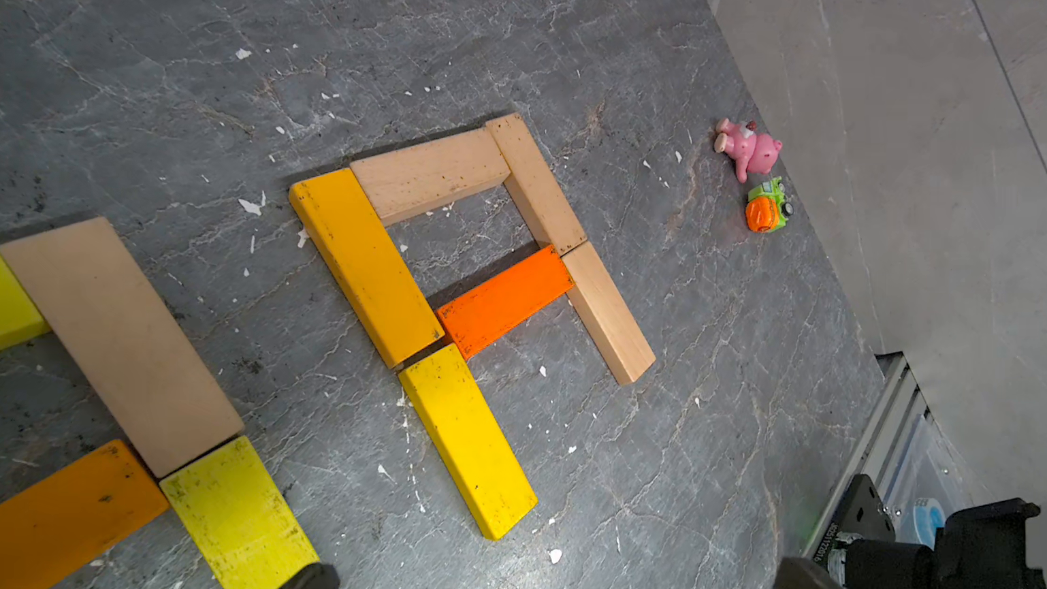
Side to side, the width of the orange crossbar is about 2.8 centimeters.
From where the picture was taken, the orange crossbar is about 25.8 centimeters away.
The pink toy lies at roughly 43.7 centimeters from the camera.
